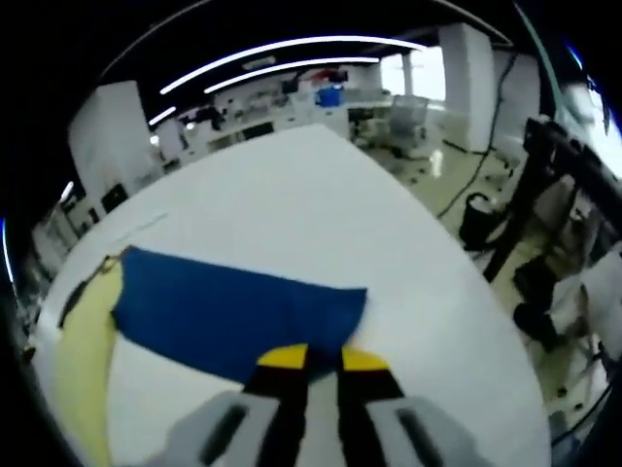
- Compute the depth of the blue sleeve @ (233, 311) in camera coordinates. Measure in millimeters.
- 154 millimetres
- How far away does the spot at pixel (472, 283) sit from the point where this was shot in millimeters?
- 135 millimetres
- Which one is more in the foreground, the spot at pixel (194, 212) or the spot at pixel (293, 284)?
- The spot at pixel (293, 284)
- I'm trying to tell which is farther from the camera, the spot at pixel (425, 163) or the spot at pixel (251, 89).
- The spot at pixel (251, 89)
- Which is farther out, the spot at pixel (476, 271) or the spot at pixel (147, 258)?
- The spot at pixel (147, 258)
- Tell me how far it is between the blue sleeve @ (233, 311) and the spot at pixel (472, 283). Measure in millimeters.
- 202 millimetres
